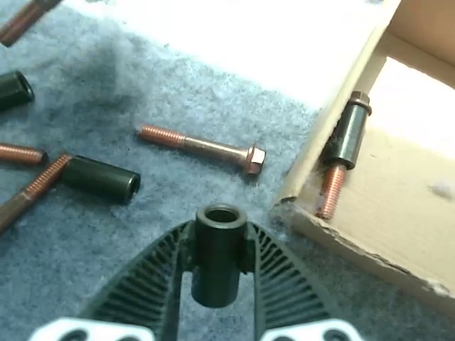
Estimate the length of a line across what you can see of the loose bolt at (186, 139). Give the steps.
Real span ~ 7.0 cm
Endpoints: (144, 125), (262, 164)
Apparent span = sqrt((262 - 144)**2 + (164 - 125)**2) = 124 px
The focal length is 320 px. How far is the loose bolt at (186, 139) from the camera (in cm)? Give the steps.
Distance from the camera = focal length * real span / apparent span = 320 * 7.0 / 124 = 18.1 cm
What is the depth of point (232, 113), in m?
0.194
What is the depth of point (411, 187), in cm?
18.9
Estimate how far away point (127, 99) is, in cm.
19.1
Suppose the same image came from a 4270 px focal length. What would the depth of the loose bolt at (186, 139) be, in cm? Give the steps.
Distance from the camera = focal length * real span / apparent span = 4270 * 7.0 / 124 = 241.0 cm
